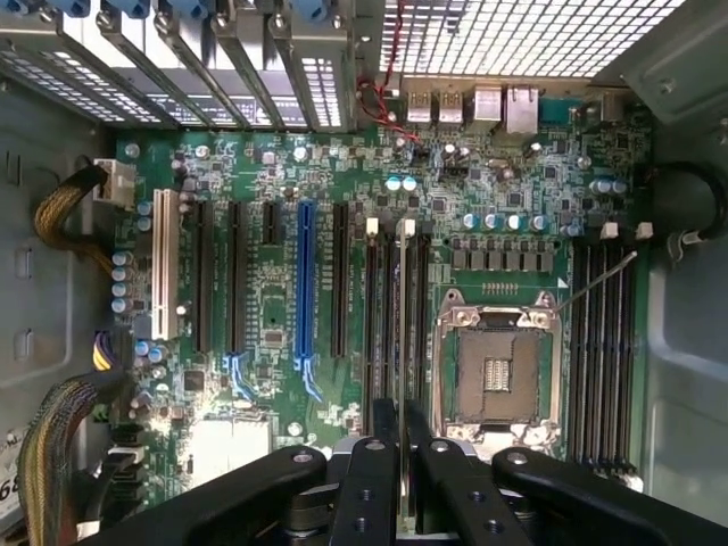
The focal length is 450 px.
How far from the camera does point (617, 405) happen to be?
26.9cm

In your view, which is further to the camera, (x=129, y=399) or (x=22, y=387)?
(x=129, y=399)

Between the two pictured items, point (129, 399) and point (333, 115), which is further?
point (129, 399)

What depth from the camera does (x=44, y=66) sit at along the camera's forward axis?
18.2cm

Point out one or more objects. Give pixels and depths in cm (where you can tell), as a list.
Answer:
- empty processor socket (497, 369): 26.8 cm
- motherboard (263, 330): 26.9 cm
- ram (400, 330)

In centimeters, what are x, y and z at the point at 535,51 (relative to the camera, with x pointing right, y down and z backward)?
(7.8, -10.2, -20.1)

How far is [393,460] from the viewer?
0.337ft

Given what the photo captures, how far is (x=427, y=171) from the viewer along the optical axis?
10.51 inches

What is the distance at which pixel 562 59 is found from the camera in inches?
8.22

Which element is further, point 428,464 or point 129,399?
point 129,399

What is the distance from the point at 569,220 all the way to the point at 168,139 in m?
0.244

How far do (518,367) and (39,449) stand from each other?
0.243 meters

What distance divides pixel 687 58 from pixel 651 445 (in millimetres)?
210

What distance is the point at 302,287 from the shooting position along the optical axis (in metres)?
0.258

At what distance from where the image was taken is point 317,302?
0.268m

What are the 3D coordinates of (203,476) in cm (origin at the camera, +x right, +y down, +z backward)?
(-9.6, 11.8, -26.6)

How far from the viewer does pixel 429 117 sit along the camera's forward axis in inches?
9.85

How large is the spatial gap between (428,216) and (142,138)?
0.177 m
